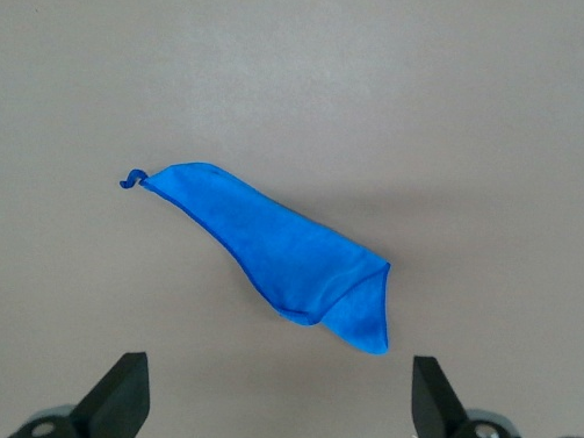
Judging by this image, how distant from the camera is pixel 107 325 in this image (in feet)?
1.864

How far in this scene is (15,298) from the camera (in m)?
0.565

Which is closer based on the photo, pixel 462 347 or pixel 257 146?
pixel 257 146

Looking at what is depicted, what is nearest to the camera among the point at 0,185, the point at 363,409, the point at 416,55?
the point at 416,55

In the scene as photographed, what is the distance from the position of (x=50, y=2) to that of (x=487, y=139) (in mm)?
516

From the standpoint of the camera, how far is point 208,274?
554 millimetres

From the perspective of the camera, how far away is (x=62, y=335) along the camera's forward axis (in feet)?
1.877

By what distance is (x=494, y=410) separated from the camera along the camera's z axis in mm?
577

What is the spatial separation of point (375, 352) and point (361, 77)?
0.331 metres

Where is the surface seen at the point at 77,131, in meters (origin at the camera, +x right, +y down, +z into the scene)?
(-0.247, -0.101, 0.523)

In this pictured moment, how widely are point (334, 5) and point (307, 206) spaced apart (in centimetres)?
22.9

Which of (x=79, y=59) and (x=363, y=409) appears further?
(x=363, y=409)

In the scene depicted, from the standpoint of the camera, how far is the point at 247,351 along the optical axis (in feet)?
1.875

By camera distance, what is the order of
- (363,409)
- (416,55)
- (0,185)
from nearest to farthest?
1. (416,55)
2. (0,185)
3. (363,409)

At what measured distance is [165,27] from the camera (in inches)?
19.58

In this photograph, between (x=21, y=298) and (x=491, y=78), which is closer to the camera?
(x=491, y=78)

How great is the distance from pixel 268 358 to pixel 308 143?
27.2cm

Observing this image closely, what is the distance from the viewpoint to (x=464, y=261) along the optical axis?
540 mm

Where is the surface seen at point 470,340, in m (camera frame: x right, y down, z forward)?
(0.225, 0.154, 0.560)

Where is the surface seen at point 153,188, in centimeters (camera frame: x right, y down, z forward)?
(-15.8, -3.5, 52.4)

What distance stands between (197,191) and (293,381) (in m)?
0.268

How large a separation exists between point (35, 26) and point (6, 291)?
0.314 meters

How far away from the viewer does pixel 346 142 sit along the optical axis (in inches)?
20.36
